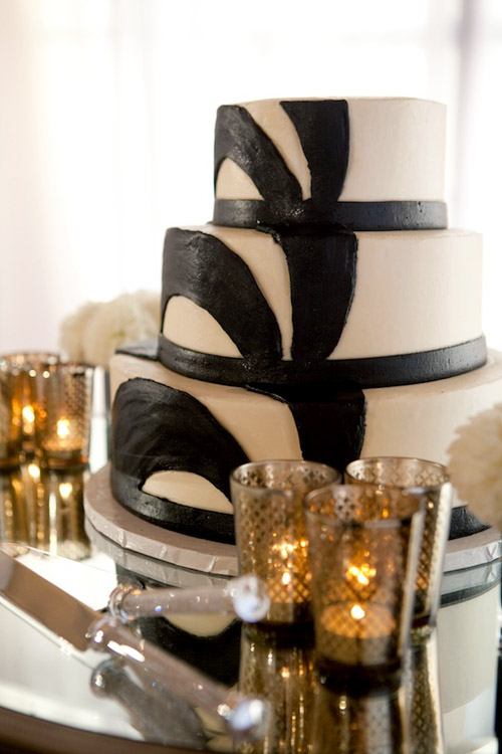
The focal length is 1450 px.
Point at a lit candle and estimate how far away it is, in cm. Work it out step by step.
Position in the image: (357, 633)
Endpoints: (320, 632), (395, 634)
Apparent span = sqrt((395 - 320)**2 + (634 - 632)**2) = 75 px
Actual span ~ 3.9 cm
Distance = focal length * actual span / apparent span = 1450 * 3.9 / 75 = 75.4 cm
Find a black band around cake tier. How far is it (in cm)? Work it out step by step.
Position in the image: (327, 368)
Endpoints: (165, 365), (484, 362)
Apparent span = sqrt((484 - 165)**2 + (365 - 362)**2) = 319 px
Actual span ~ 22.1 cm
Distance = focal length * actual span / apparent span = 1450 * 22.1 / 319 = 100.5 cm
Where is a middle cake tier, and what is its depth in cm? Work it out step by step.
Position in the image: (321, 306)
Endpoints: (162, 306), (478, 306)
Apparent span = 478 - 162 = 316 px
Actual span ~ 21.7 cm
Distance = focal length * actual span / apparent span = 1450 * 21.7 / 316 = 99.6 cm
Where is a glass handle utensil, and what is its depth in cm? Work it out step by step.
Position in the image: (183, 679)
Endpoints: (90, 626), (267, 729)
Apparent span = sqrt((267 - 90)**2 + (729 - 626)**2) = 205 px
Actual span ~ 10.6 cm
Distance = focal length * actual span / apparent span = 1450 * 10.6 / 205 = 75.0 cm
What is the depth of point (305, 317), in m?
0.99
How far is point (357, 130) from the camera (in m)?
0.99
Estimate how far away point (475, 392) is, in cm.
100.4
